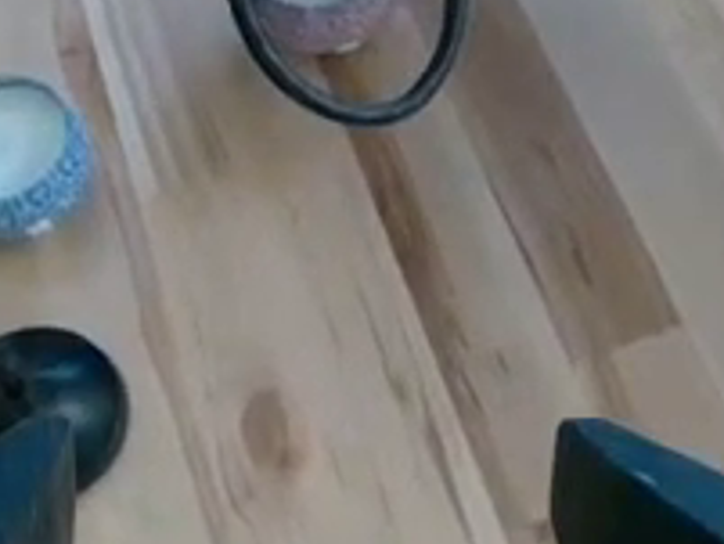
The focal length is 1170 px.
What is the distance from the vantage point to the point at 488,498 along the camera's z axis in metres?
0.409

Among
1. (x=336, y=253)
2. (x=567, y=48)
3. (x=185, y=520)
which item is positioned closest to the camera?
(x=185, y=520)

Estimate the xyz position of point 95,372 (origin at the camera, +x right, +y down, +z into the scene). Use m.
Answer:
(-0.098, 0.037, 0.420)

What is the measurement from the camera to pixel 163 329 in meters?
0.440

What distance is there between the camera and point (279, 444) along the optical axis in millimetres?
418

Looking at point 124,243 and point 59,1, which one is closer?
point 124,243

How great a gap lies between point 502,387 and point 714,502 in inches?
13.37

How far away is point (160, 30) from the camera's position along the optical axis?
19.89 inches

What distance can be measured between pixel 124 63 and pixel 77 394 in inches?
6.29

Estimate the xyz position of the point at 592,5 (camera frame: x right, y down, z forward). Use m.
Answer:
(0.095, -0.112, 0.503)

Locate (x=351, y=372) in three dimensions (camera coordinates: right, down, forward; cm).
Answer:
(-0.5, 3.7, 43.1)

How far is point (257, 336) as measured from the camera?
438 mm

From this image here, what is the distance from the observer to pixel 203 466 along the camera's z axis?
41.5cm

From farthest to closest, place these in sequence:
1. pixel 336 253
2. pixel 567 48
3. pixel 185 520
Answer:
pixel 567 48 > pixel 336 253 > pixel 185 520

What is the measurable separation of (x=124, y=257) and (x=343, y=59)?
12.6 cm

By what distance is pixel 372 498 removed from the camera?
409 millimetres

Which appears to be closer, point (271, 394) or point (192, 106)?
point (271, 394)

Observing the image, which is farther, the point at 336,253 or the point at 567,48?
the point at 567,48

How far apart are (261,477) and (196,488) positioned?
2.3 cm

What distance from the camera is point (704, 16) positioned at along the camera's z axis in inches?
19.63

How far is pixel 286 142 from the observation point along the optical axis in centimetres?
47.7

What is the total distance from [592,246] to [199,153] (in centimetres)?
15.9

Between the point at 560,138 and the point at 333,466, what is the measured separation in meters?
0.161
